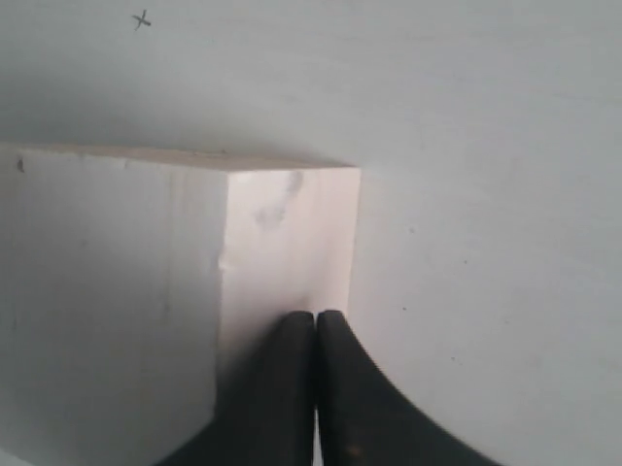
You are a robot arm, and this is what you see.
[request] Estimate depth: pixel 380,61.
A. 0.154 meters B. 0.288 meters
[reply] A. 0.154 meters
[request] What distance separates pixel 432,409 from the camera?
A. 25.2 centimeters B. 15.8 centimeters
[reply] B. 15.8 centimeters
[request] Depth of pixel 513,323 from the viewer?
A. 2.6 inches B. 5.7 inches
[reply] B. 5.7 inches
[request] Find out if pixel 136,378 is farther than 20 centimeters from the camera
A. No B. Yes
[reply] A. No
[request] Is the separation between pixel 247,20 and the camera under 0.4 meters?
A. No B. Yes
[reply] B. Yes
